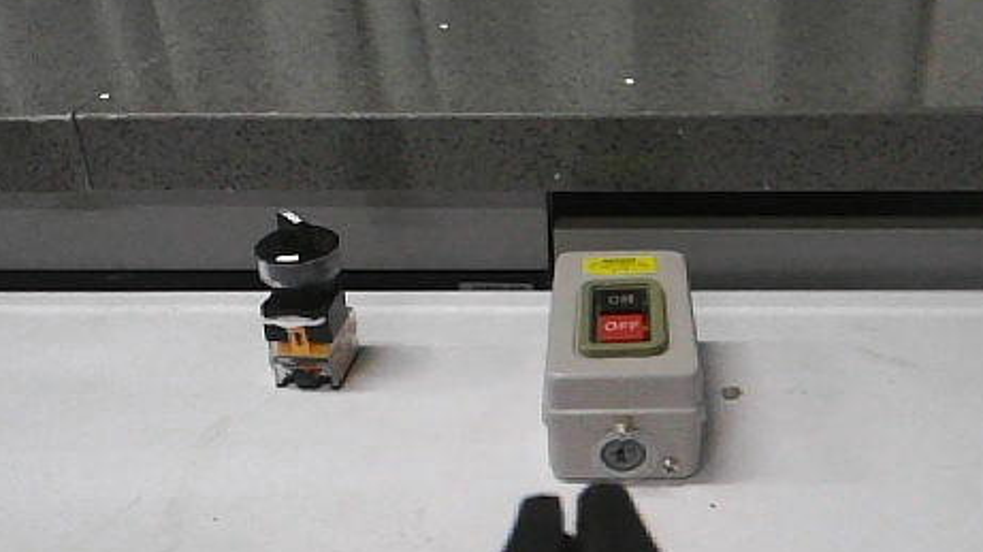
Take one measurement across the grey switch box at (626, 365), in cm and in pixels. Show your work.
Real span ≈ 5.7 cm
Opposite edges: (545, 368), (703, 364)
Span in pixels = √((703 - 545)² + (368 - 364)²) = 158 px
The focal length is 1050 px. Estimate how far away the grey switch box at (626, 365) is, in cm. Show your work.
Depth = focal length × real span / span in pixels = 1050 × 5.7 / 158 = 37.9 cm
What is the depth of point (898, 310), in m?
0.506
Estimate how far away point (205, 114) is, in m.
0.494
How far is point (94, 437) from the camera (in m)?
0.432
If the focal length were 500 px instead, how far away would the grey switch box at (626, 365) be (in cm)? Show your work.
Depth = focal length × real span / span in pixels = 500 × 5.7 / 158 = 18.0 cm
